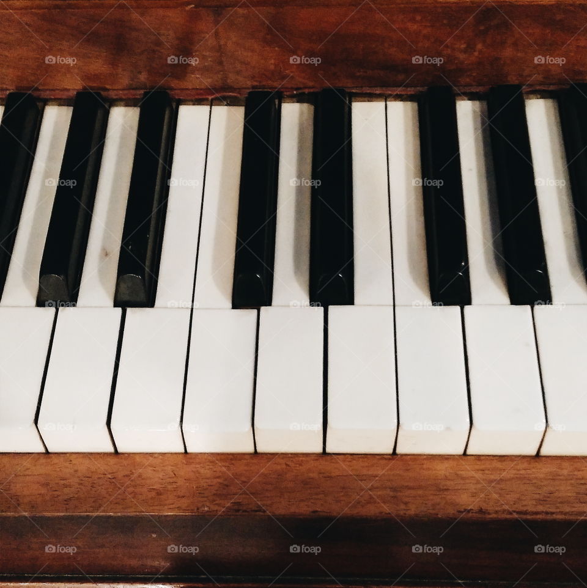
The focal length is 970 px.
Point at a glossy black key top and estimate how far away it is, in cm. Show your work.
Location: (444, 198)
Opposite edges: (435, 88), (451, 303)
Apparent size = √((451 - 435)² + (303 - 88)²) = 216 px
True size ≈ 7.9 cm
Distance = focal length · true size / apparent size = 970 · 7.9 / 216 = 35.5 cm
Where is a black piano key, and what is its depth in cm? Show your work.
Location: (516, 197)
Opposite edges: (504, 85), (531, 304)
Apparent size = √((531 - 504)² + (304 - 85)²) = 221 px
True size ≈ 8.0 cm
Distance = focal length · true size / apparent size = 970 · 8.0 / 221 = 35.1 cm
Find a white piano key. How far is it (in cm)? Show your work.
Location: (293, 207)
Opposite edges: (290, 304), (297, 104)
Apparent size = √((297 - 290)² + (304 - 104)²) = 200 px
True size ≈ 7.5 cm
Distance = focal length · true size / apparent size = 970 · 7.5 / 200 = 36.4 cm
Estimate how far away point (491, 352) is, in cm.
33.6
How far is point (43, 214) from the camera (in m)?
0.369
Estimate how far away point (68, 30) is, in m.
0.357
